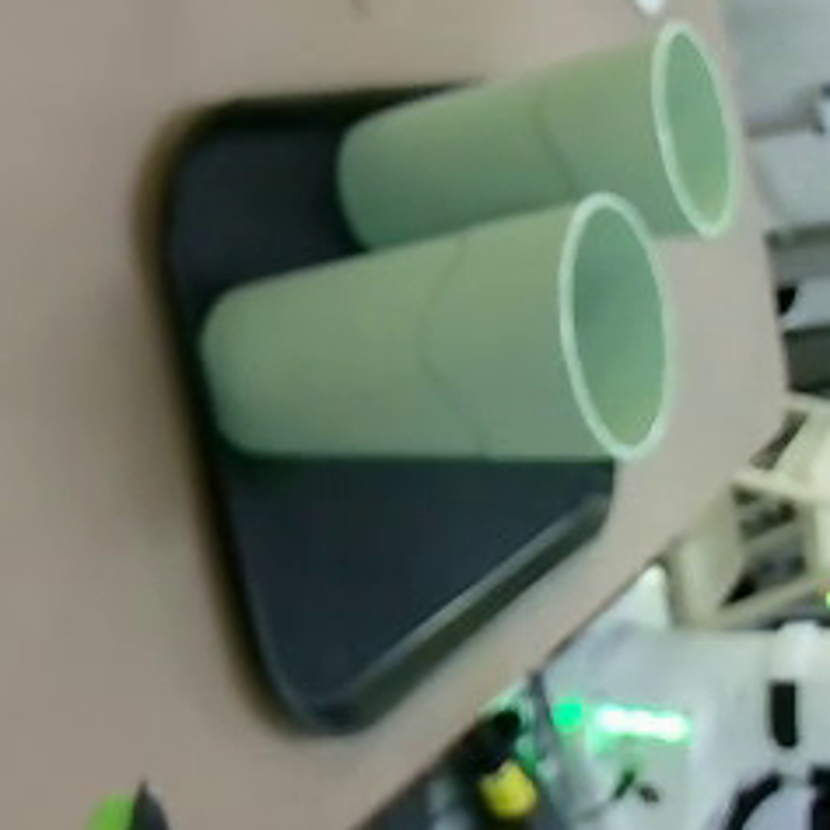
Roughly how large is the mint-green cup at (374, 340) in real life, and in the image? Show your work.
Real size ≈ 17.0 cm
Edges: (200, 350), (665, 324)
Size in the image = √((665 − 200)² + (350 − 324)²) = 466 px
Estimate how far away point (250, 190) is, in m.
0.513
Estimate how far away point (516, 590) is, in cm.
64.4
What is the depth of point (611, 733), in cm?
98.1
